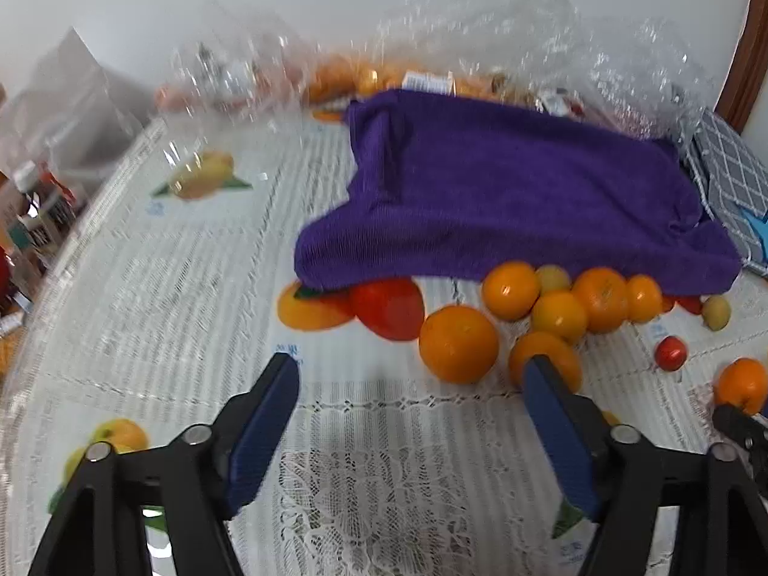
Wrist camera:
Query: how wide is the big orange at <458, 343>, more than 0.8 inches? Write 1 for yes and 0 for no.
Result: 1
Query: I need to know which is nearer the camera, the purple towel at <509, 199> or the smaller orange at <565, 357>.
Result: The smaller orange is in front.
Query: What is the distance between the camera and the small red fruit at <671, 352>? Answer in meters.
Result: I'd estimate 0.191 meters.
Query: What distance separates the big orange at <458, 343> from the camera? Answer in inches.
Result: Estimated at 6.7 inches.
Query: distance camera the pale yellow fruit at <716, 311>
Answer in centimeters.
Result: Roughly 22.2 centimeters.
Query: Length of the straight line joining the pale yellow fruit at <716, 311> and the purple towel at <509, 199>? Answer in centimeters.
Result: About 19.9 centimeters apart.
